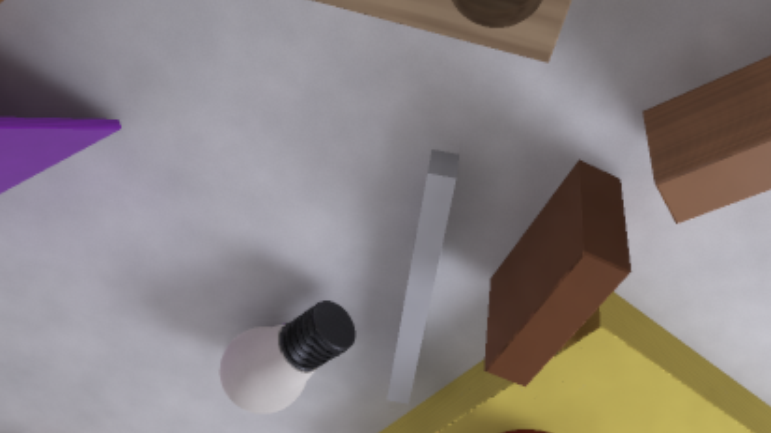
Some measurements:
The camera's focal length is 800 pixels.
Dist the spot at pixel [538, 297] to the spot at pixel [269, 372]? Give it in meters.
0.140 m
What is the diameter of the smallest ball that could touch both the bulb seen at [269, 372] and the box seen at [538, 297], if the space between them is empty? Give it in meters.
0.065 m
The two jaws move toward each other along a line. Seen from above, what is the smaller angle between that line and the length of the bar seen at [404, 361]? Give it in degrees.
82 degrees
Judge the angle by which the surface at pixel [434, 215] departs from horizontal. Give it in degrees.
0 degrees
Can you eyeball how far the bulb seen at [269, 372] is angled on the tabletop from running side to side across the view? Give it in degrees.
46 degrees
